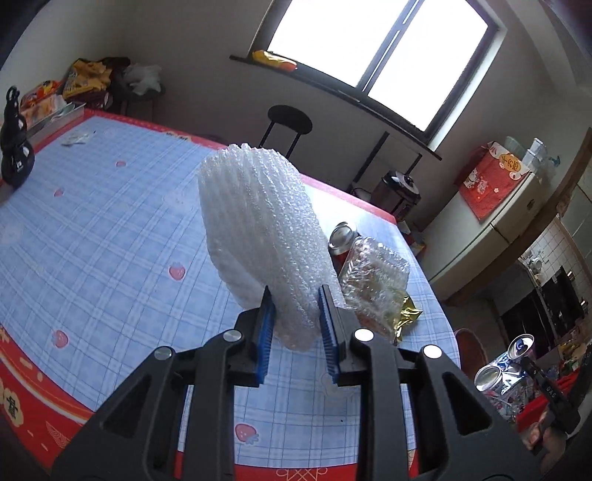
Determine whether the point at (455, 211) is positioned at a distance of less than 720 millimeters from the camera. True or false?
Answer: false
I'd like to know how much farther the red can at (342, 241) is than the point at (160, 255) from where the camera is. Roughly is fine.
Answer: Looks like 81 millimeters.
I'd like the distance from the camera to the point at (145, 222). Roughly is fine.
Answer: Looks like 313 millimeters.
